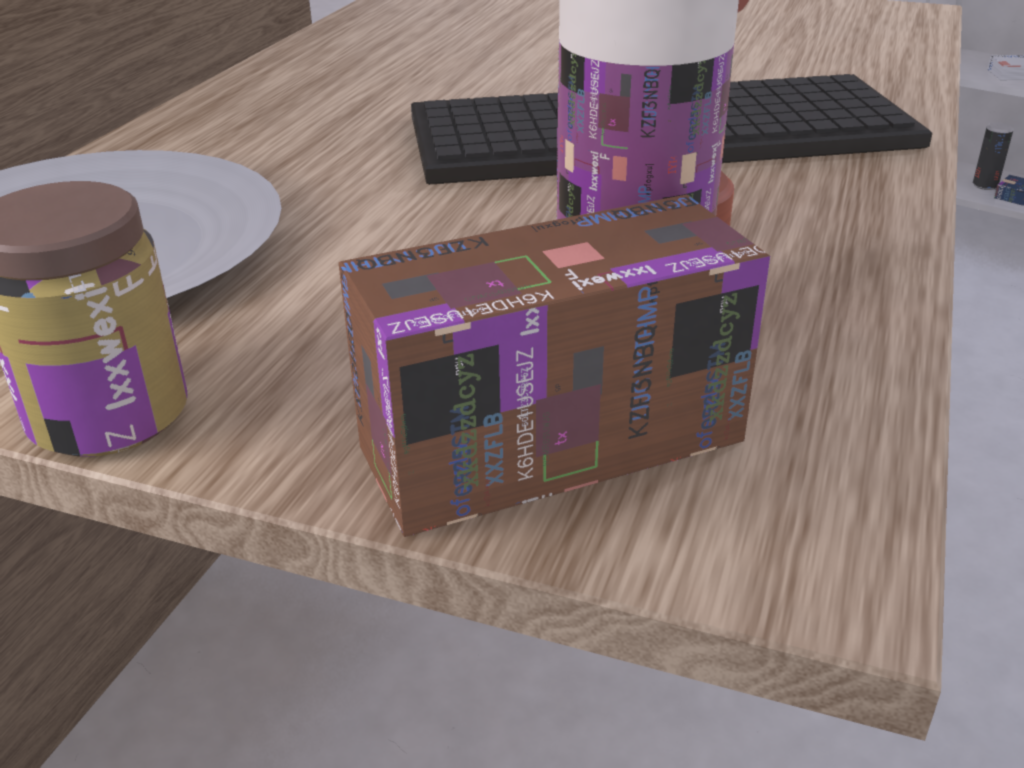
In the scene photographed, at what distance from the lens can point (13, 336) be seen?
0.422 m

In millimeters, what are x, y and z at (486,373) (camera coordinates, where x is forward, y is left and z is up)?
(387, 9, 4)

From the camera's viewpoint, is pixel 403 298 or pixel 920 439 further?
pixel 920 439

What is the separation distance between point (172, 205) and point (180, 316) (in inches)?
5.46

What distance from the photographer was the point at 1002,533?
137.7 centimetres

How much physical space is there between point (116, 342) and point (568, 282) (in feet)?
0.621

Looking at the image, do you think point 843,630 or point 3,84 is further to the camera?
point 3,84

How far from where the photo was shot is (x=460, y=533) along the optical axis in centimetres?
41.6

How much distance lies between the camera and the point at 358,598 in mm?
1294

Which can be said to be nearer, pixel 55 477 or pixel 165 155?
pixel 55 477

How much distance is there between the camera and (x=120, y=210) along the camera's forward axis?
428 mm

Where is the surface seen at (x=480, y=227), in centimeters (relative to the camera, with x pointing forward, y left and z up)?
(64.7, 1.9, 9.7)

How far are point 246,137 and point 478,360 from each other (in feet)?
1.548

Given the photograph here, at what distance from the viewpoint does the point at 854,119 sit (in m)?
0.747

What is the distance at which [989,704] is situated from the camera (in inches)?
45.27

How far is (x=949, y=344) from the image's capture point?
1.738ft

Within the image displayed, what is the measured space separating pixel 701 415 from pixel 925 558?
0.104m
